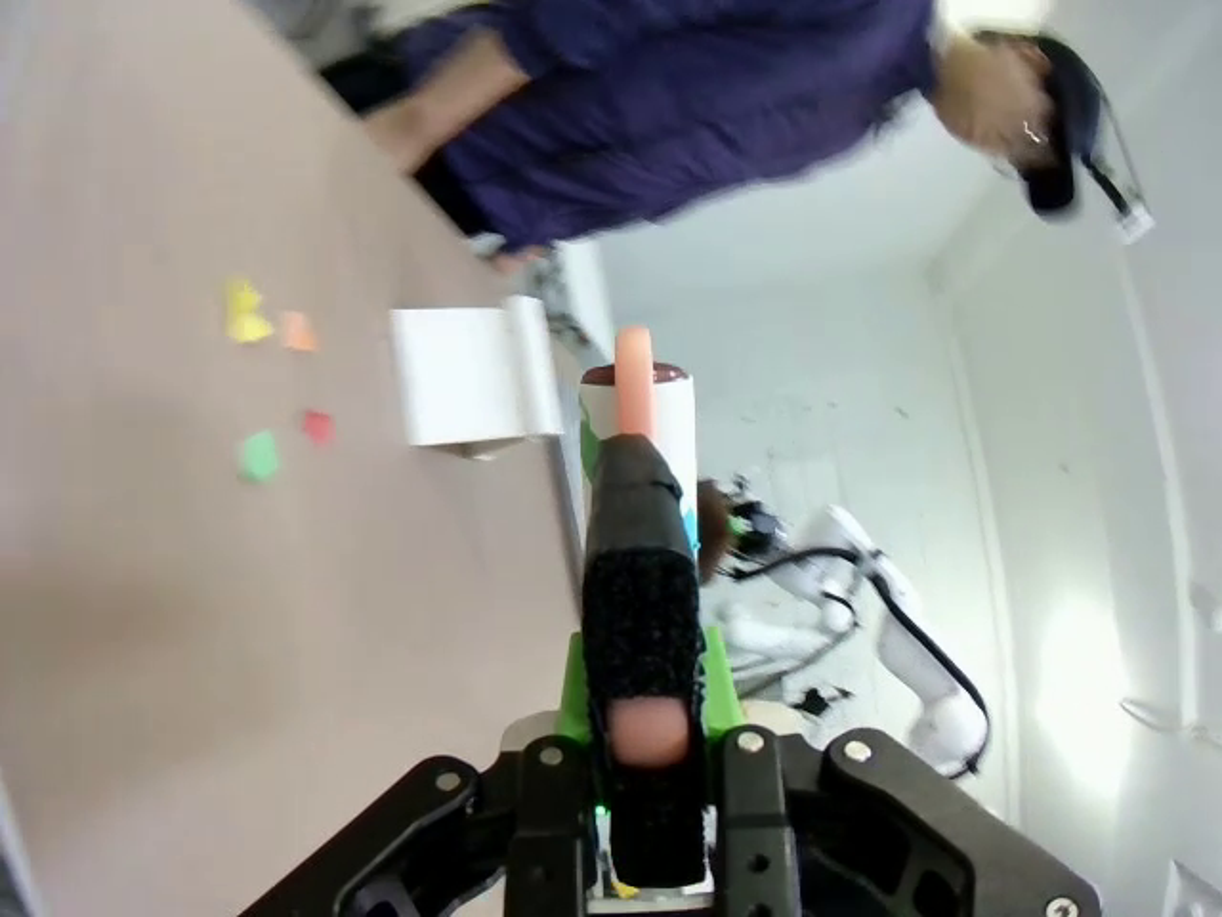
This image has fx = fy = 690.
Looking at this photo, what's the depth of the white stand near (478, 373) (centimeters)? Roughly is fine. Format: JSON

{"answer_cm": 50}

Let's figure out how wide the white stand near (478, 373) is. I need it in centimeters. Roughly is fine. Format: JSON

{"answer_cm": 11}

